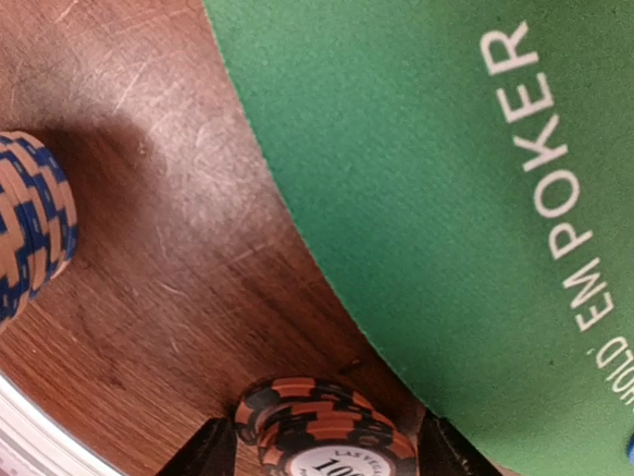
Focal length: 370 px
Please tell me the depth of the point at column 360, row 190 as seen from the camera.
65 mm
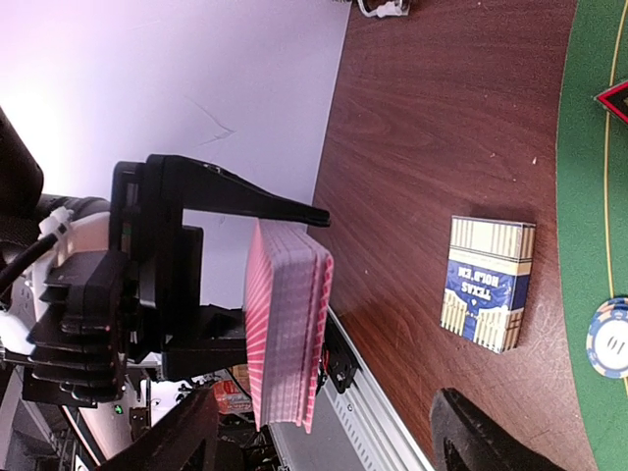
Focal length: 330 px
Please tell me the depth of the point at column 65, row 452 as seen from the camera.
2717 mm
